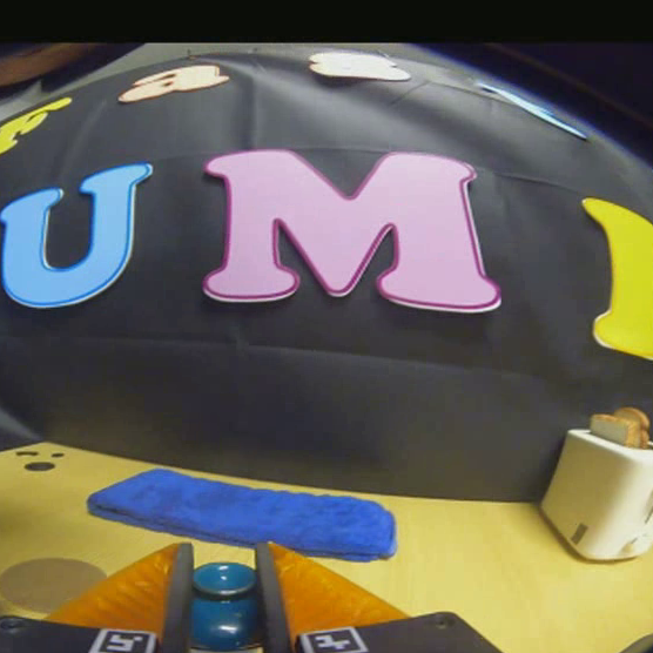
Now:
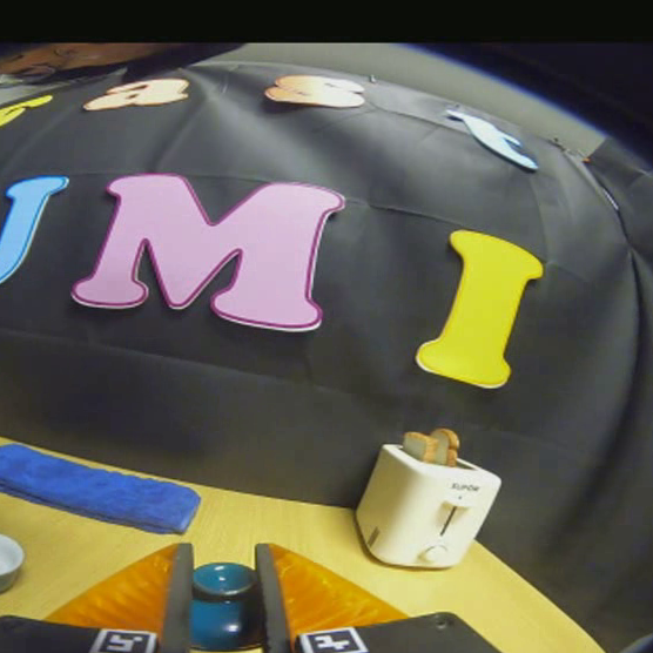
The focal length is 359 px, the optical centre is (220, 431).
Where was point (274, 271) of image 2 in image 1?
[437, 246]
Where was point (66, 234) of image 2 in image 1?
[172, 224]
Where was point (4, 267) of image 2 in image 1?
[108, 267]
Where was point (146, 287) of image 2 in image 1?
[295, 273]
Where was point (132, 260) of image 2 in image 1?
[268, 244]
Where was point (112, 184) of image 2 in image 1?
[210, 165]
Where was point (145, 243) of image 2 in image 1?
[278, 224]
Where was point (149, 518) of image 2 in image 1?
[355, 546]
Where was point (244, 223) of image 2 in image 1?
[385, 195]
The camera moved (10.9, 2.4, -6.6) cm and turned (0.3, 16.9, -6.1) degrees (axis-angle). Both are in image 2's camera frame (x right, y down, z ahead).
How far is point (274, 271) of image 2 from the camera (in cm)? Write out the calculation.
In image 1: (437, 246)
Lens distortion: too large to triangulate
Depth: about 46.0 cm
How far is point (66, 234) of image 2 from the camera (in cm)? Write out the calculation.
In image 1: (172, 224)
Lens distortion: too large to triangulate
Depth: about 46.5 cm
